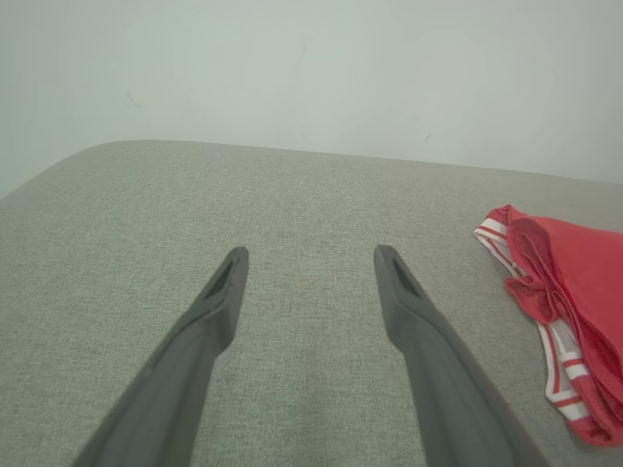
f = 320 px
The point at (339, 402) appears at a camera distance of 17.3 cm.
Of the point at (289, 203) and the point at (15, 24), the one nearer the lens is the point at (289, 203).
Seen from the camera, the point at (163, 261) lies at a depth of 23.8 cm.
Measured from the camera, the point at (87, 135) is 61.7 cm away.
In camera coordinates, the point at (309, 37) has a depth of 54.9 cm.
